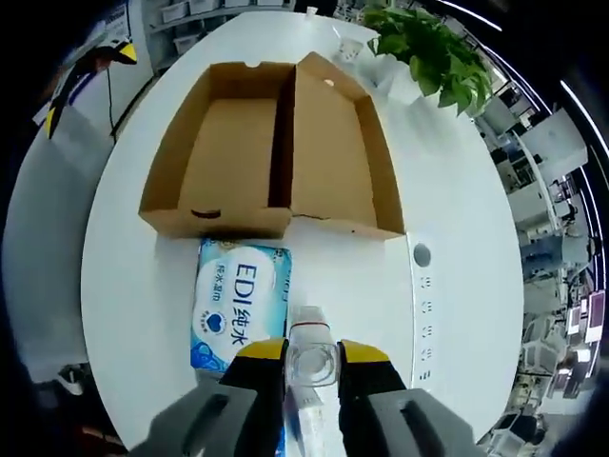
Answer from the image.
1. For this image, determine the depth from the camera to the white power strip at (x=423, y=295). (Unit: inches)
Roughly 11.3 in
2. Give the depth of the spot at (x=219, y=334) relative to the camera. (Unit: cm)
Roughly 15.2 cm
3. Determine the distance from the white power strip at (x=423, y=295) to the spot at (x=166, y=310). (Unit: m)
Roughly 0.381 m
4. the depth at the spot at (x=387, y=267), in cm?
Roughly 28.2 cm
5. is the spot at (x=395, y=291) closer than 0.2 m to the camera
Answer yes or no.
No
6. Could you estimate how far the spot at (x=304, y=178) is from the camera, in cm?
Roughly 18.8 cm
